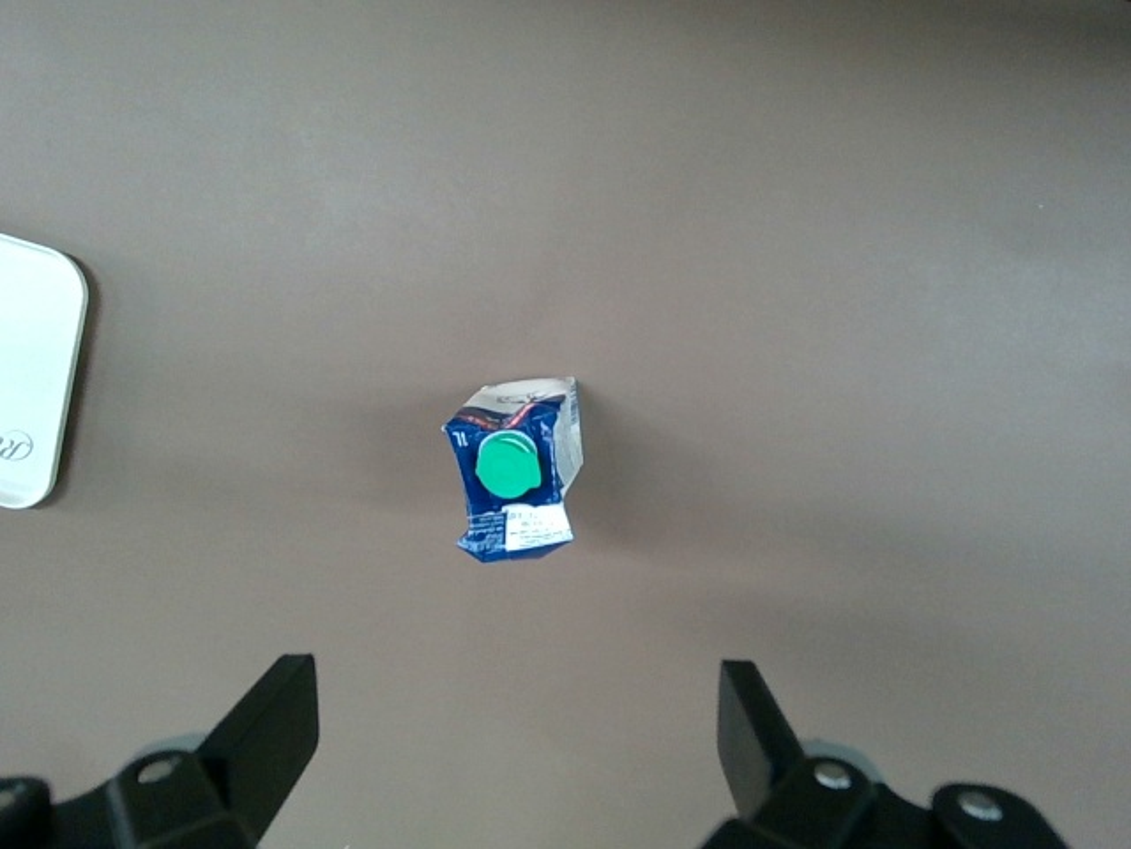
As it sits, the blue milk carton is 0.199 m tall.
